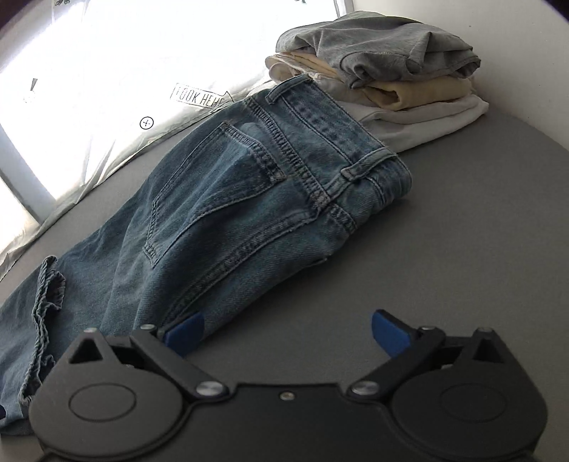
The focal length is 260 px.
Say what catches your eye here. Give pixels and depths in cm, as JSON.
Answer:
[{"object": "grey tabletop", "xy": [445, 227], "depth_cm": 19.5}]

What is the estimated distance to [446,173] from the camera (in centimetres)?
23.3

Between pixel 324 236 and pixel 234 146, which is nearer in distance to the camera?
pixel 324 236

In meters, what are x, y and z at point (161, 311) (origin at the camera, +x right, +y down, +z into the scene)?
(-0.089, 0.045, 0.163)

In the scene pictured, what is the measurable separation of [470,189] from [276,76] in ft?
0.949

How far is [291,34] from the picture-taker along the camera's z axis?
30.8 centimetres

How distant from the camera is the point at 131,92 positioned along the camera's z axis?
38.5 centimetres

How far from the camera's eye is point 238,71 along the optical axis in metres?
0.464

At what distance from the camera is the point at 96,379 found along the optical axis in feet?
0.159

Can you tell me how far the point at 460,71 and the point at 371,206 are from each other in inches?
10.75

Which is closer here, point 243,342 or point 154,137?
point 243,342

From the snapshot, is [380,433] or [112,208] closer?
[380,433]

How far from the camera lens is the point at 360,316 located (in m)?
0.170

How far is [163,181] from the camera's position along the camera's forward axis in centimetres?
26.4

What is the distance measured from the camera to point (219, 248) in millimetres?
177

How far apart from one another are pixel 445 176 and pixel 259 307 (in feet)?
0.719

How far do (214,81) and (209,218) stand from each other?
1.458ft

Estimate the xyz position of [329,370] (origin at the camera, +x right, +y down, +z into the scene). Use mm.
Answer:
(25, 78, 153)
